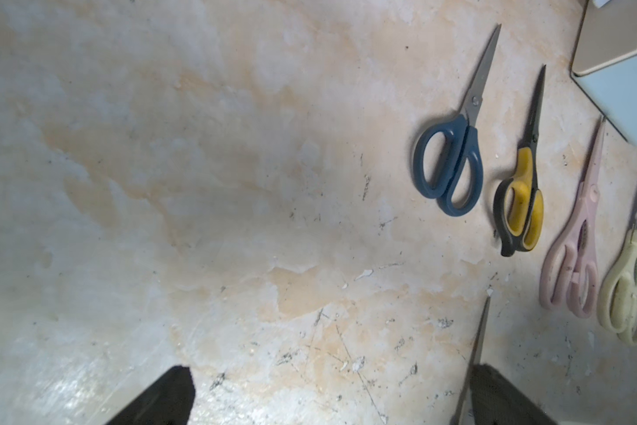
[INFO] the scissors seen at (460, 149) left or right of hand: Right.
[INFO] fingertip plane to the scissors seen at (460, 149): 15.4 cm.
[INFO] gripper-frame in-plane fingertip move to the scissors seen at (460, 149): Right: 9.0 cm, up: 2.7 cm.
